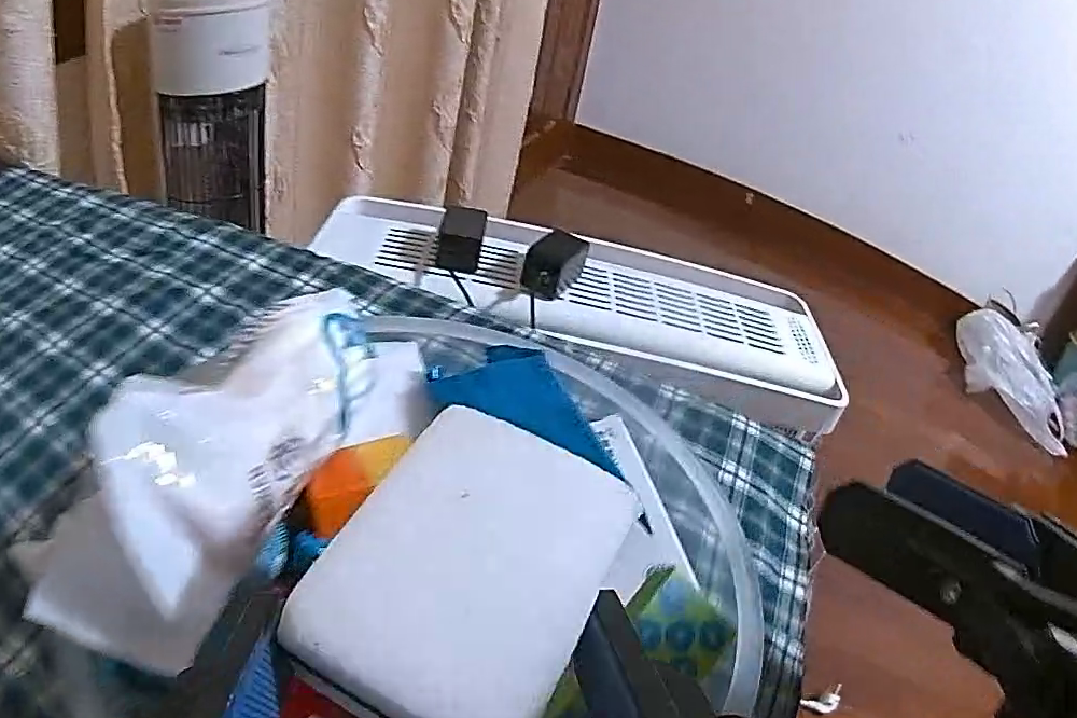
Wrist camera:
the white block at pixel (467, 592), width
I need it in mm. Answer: 43 mm
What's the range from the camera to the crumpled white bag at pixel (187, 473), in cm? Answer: 13.9 cm
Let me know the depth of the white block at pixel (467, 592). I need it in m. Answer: 0.106 m
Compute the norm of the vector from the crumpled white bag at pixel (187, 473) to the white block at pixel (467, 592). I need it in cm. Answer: 7.1 cm
